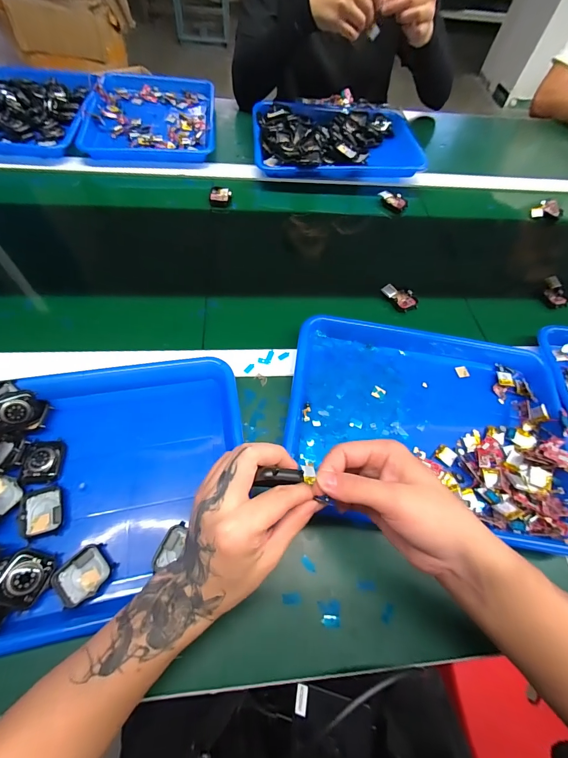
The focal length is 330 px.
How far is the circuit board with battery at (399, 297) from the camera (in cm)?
51.9
